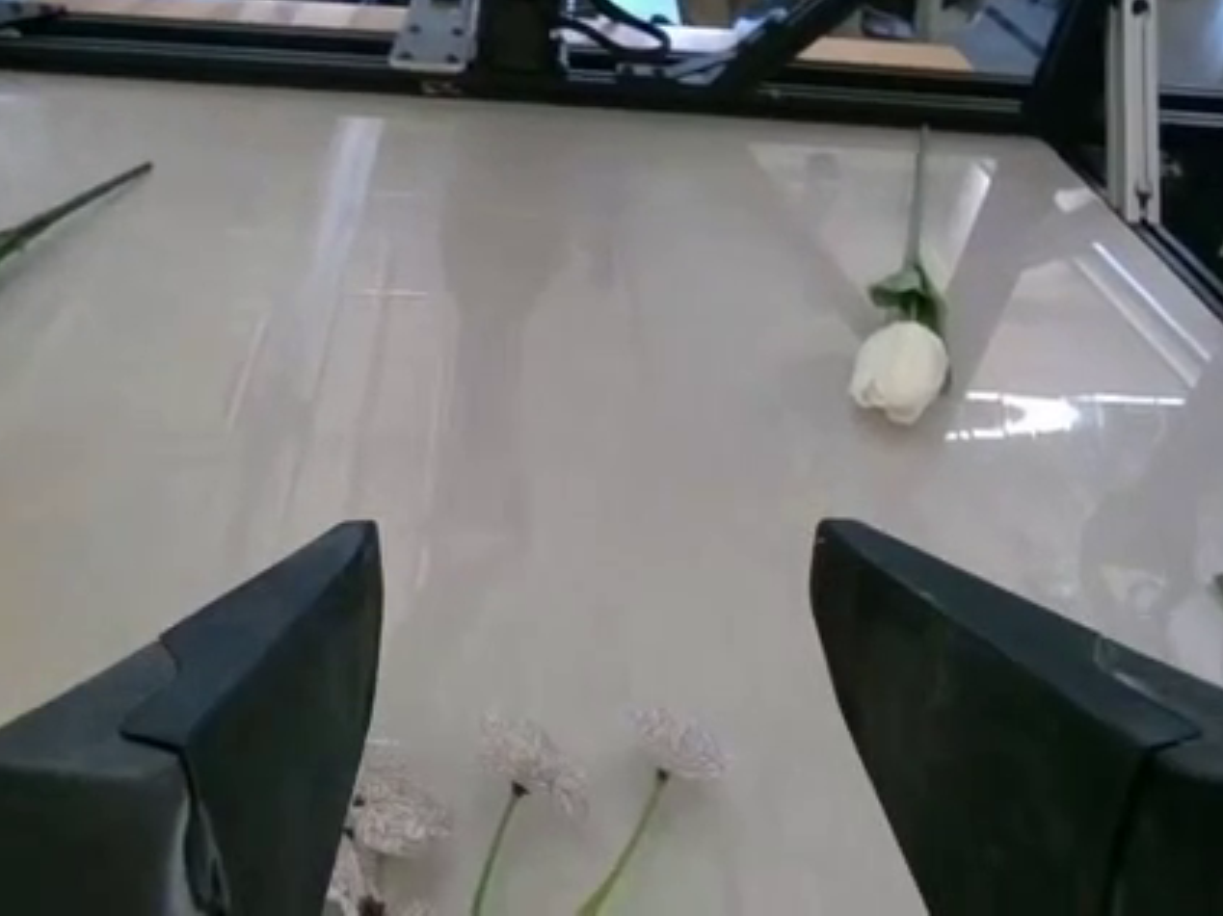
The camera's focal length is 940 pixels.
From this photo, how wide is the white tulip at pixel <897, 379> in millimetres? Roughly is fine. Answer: 34 millimetres
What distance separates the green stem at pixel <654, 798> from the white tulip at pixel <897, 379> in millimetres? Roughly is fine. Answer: 209 millimetres
